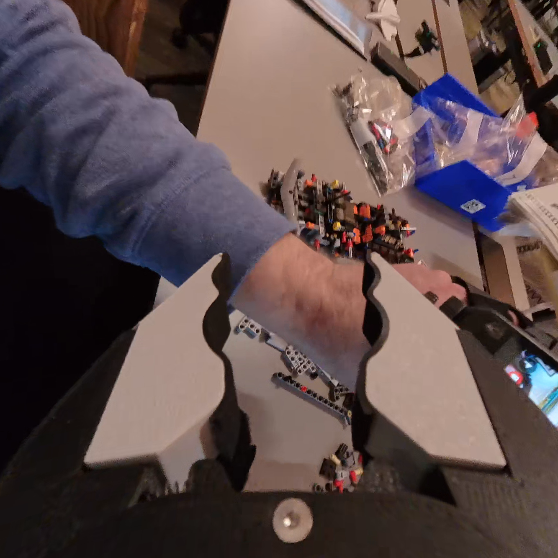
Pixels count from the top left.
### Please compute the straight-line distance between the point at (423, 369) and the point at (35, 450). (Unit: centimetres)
8.1 cm.

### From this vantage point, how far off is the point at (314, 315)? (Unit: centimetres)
20.0 cm.

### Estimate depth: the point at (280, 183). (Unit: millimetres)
422 mm.

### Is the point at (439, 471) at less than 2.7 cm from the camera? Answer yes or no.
No.

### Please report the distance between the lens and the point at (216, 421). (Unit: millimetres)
70 mm.

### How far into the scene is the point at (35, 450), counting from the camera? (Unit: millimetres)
64 mm.

